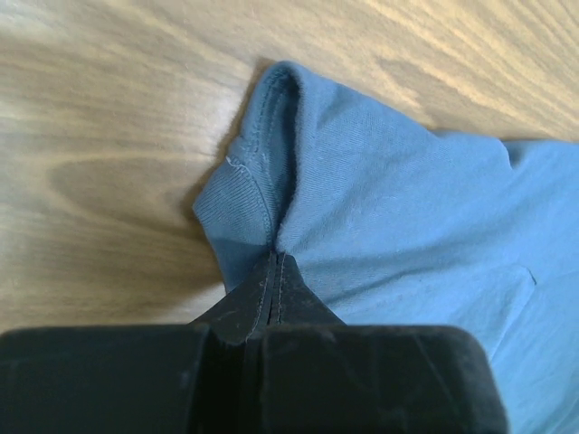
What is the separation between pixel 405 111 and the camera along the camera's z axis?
164 millimetres

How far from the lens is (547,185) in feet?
0.78

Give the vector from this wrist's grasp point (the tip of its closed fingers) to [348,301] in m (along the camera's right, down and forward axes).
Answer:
(0.035, 0.025, 0.033)

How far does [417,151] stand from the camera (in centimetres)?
17.1

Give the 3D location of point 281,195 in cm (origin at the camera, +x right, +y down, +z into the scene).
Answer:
(-0.4, -1.1, 14.6)

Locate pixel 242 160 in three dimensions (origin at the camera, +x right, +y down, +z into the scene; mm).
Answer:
(-18, -23, 131)

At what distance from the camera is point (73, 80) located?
0.331 ft

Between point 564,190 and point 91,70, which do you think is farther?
point 564,190

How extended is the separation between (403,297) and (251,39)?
0.16 m

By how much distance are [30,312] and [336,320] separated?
0.10 metres

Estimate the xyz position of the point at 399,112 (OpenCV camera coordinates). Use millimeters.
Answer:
(48, -49, 157)

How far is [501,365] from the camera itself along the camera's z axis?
0.30 meters

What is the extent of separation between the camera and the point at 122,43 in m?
0.10

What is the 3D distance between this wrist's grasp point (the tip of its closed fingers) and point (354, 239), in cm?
4.3

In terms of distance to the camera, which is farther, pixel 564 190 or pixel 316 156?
pixel 564 190

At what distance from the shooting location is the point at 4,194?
0.333 ft

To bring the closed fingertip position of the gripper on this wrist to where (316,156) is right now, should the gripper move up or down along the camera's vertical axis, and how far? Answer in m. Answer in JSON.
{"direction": "up", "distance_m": 0.043}

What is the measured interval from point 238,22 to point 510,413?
41.4 cm

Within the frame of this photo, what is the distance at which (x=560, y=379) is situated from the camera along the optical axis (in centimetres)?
38.4

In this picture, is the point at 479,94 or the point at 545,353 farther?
the point at 545,353

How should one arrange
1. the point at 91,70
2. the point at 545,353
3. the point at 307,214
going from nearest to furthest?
the point at 91,70, the point at 307,214, the point at 545,353

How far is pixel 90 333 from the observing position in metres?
0.03

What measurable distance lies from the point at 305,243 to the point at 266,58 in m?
0.08

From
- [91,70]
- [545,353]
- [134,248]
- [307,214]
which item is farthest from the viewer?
[545,353]

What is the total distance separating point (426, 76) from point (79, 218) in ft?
0.51

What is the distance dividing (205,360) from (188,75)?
10.2cm

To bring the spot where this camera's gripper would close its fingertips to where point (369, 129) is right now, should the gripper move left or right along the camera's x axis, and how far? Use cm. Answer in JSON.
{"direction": "right", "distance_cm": 3.9}
